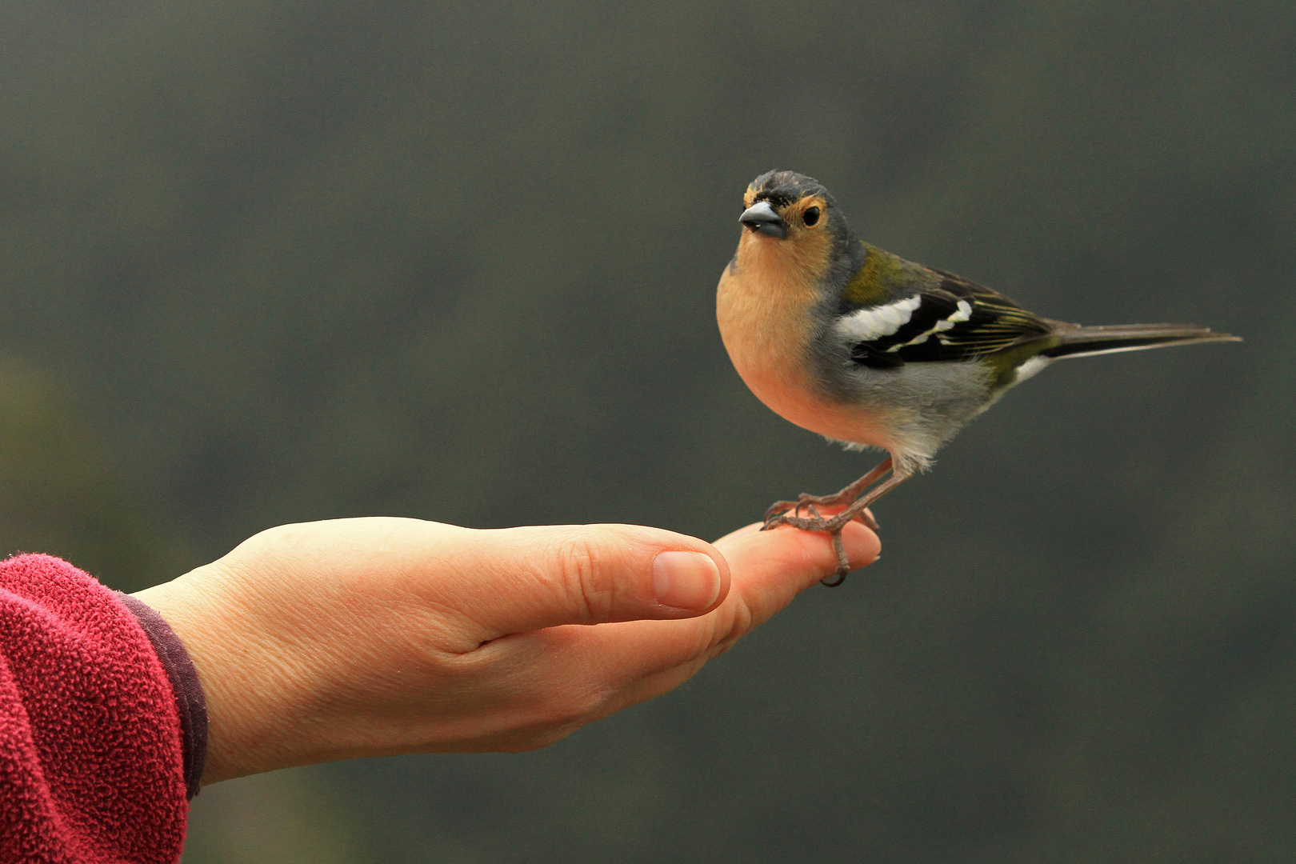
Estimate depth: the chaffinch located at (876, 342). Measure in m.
0.314 meters
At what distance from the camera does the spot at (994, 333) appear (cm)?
33.1 centimeters
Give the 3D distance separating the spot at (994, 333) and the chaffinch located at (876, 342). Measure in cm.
3.8 centimeters
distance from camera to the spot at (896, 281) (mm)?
328 millimeters
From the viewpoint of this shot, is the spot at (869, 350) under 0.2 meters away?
no
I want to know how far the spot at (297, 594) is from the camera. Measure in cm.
26.2 centimeters
